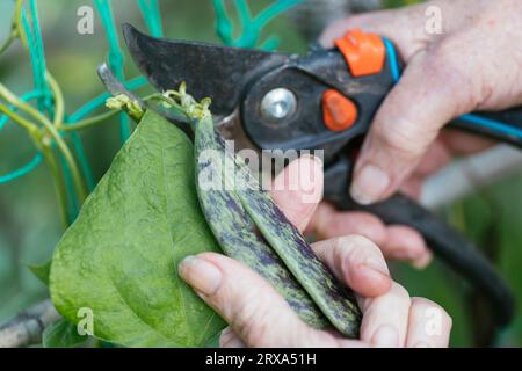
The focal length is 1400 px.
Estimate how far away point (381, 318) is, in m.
0.497
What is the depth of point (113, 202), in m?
0.496
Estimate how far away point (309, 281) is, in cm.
49.8
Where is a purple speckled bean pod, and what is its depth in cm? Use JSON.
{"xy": [267, 235], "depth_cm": 49.9}
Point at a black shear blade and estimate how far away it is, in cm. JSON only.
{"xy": [198, 66], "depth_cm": 58.8}
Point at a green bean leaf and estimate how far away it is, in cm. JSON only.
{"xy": [138, 248], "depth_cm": 49.9}
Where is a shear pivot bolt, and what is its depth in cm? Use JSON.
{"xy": [278, 104], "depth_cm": 62.5}
